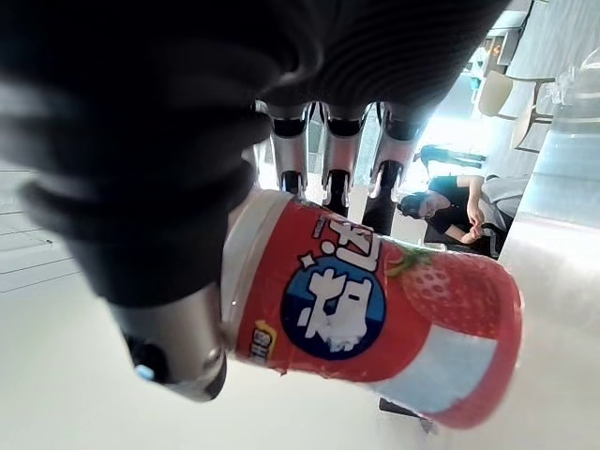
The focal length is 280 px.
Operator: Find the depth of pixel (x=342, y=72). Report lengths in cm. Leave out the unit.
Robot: 7.3
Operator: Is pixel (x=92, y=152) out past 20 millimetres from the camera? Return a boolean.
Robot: True
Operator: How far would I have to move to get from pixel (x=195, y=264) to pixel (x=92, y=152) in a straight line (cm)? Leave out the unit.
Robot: 2.8
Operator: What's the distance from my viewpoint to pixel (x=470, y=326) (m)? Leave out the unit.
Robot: 0.088
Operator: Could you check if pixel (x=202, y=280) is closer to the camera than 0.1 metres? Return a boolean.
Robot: True
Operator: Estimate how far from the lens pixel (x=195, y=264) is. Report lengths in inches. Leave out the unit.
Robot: 2.5
